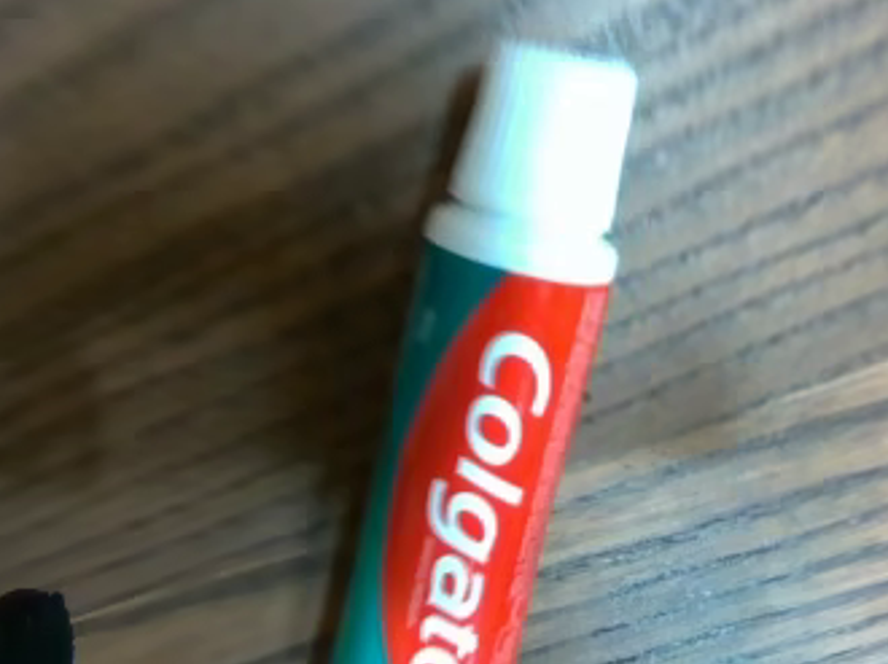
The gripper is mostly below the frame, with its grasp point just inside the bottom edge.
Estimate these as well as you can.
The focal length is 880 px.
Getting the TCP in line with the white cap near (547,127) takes 0 inches to the right and 2 inches up.
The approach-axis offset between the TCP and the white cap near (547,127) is 1 inch.
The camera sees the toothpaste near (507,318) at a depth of 4 inches.
